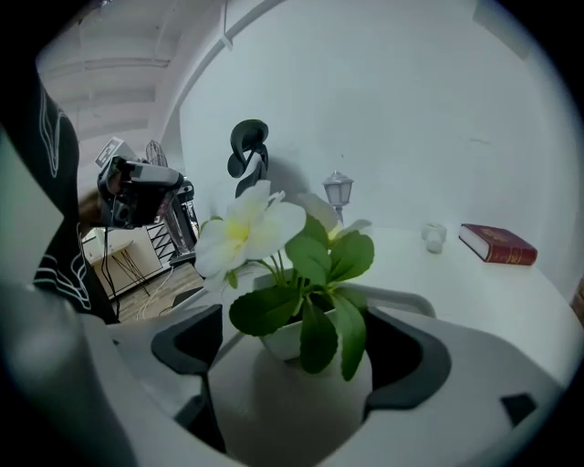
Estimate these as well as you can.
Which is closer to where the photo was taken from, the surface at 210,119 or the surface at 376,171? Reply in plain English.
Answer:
The nearer one is the surface at 376,171.
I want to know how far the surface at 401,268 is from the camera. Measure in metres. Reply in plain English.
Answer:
It's roughly 0.230 meters from the lens.
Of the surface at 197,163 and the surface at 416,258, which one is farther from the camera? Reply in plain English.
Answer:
The surface at 197,163, I'd say.
